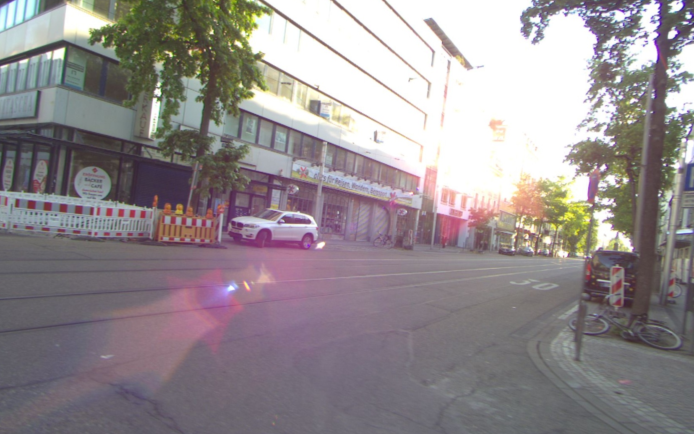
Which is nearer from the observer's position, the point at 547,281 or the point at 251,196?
the point at 547,281

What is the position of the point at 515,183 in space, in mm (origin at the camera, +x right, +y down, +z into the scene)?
(25022, -4757, 60816)

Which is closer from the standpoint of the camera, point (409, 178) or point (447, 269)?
point (447, 269)

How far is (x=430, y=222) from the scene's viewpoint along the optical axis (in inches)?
1901

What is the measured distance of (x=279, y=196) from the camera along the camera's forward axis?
26651 millimetres

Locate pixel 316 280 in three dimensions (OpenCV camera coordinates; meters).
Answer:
(-0.76, 1.55, 10.48)

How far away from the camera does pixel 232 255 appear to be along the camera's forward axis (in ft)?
44.4

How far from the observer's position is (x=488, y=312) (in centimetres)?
900

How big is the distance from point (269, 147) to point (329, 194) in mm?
6803

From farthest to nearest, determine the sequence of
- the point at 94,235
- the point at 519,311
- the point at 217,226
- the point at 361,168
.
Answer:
the point at 361,168, the point at 217,226, the point at 94,235, the point at 519,311

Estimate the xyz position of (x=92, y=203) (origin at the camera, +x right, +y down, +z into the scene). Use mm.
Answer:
(-9360, -461, 15531)

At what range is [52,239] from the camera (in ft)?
41.1

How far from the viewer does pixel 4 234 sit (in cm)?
1213

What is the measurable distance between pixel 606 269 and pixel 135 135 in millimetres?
19224

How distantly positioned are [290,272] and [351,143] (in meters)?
21.5

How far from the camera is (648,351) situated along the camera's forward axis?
6836 millimetres

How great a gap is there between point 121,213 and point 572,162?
22.9 m

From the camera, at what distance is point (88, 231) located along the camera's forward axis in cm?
1498

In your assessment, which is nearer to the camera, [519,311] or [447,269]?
[519,311]

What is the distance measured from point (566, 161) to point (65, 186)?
25.1 meters

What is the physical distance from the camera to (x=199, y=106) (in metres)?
20.9

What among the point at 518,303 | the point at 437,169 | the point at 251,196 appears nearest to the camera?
the point at 518,303

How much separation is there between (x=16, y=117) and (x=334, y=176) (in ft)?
58.5
